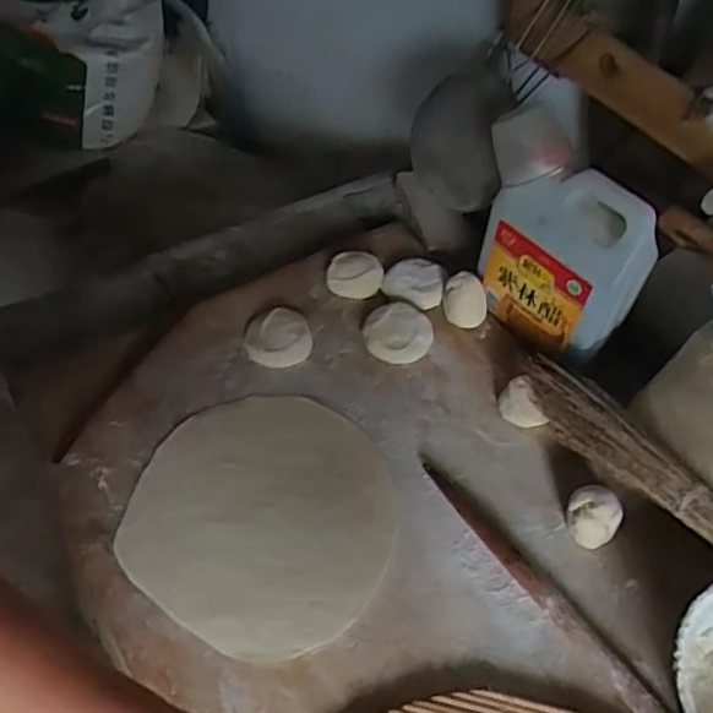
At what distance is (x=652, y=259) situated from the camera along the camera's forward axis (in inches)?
25.96

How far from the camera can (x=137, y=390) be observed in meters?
0.706

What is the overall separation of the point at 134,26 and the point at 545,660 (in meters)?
1.246

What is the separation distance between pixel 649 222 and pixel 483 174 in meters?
0.176

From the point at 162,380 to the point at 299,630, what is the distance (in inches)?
11.13

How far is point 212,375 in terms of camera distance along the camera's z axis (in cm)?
72.8

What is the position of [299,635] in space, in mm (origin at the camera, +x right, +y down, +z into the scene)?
(-46, 224, 576)

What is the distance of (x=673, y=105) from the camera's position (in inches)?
24.14

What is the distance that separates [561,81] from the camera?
0.699 metres

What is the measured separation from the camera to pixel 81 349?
0.760 m

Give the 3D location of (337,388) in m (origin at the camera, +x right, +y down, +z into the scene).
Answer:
(-0.019, 0.033, 0.721)

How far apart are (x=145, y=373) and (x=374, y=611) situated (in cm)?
32.5

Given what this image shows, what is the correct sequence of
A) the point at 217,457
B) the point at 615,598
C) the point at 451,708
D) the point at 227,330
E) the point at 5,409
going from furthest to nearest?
the point at 5,409
the point at 227,330
the point at 217,457
the point at 615,598
the point at 451,708

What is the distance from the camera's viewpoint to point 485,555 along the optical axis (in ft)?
2.035

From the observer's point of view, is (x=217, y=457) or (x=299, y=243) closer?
(x=217, y=457)

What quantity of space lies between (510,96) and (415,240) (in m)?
0.192

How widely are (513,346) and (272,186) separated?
0.682 metres

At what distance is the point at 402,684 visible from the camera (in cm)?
55.5

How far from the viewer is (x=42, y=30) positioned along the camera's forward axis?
4.468 ft

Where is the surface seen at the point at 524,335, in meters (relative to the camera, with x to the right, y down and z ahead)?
(0.176, -0.022, 0.746)

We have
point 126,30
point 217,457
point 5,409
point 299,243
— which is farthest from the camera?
point 5,409

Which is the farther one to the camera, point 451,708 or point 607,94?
point 607,94

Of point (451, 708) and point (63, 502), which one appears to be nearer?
point (451, 708)
